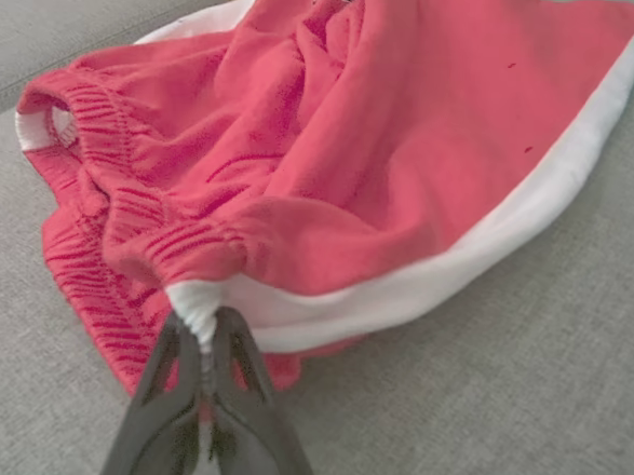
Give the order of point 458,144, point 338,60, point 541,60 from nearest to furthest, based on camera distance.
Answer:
point 458,144 < point 338,60 < point 541,60

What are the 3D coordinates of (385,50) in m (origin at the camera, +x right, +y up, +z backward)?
(0.024, 0.068, -0.208)

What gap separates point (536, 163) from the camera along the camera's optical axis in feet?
0.65

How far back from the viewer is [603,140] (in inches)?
8.32

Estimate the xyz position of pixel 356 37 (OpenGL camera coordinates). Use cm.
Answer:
(1.4, 7.9, -22.3)

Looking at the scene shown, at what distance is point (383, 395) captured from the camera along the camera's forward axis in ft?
0.44

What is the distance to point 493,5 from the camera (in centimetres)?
27.6

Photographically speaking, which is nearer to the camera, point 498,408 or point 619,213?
point 498,408

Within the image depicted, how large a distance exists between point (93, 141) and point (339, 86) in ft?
0.27

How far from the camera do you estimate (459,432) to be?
129 millimetres

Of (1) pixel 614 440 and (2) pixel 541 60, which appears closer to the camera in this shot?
(1) pixel 614 440

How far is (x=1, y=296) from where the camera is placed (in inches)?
6.20

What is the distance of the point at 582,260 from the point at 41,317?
16.3 cm

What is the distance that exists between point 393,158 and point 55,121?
13.7 cm

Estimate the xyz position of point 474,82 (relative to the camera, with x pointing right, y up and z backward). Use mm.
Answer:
(62, 62, -235)

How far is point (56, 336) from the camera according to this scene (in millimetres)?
144

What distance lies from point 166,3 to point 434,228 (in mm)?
525

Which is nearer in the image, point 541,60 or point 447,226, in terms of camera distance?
point 447,226

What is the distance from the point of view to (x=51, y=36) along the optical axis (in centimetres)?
48.5

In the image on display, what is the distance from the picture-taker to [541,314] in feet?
0.51

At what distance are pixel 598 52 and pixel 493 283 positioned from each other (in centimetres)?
15.0

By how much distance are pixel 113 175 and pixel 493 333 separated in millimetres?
115

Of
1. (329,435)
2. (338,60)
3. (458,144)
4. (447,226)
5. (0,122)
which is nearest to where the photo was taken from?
(329,435)
